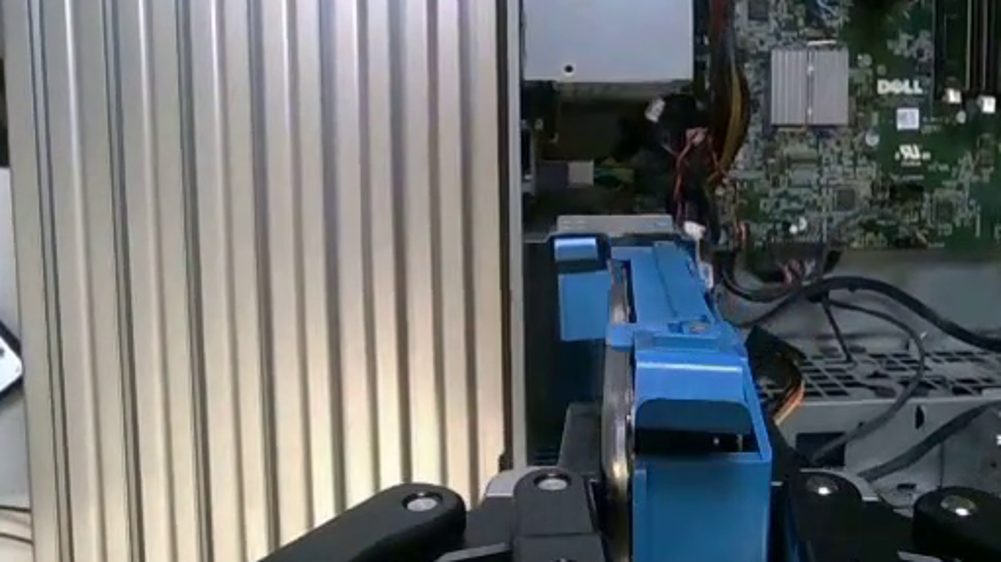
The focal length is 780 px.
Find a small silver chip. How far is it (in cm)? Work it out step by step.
Pixel: (810, 93)
Edge pixels: (810, 47), (810, 126)
Size in pixels = 126 - 47 = 79 px
Real size ~ 4.3 cm
Distance from the camera = focal length * real size / size in pixels = 780 * 4.3 / 79 = 42.5 cm
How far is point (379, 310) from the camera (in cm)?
44.8
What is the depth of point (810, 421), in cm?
36.9
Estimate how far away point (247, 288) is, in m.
0.440
